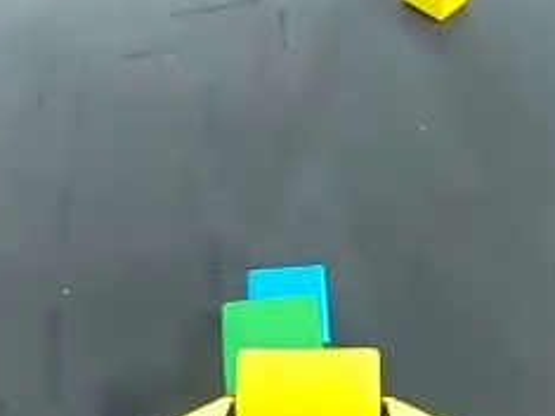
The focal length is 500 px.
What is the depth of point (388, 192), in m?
0.236
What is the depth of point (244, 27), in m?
0.296
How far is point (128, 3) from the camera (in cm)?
32.2
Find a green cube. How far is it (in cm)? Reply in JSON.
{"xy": [286, 322], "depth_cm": 15.1}
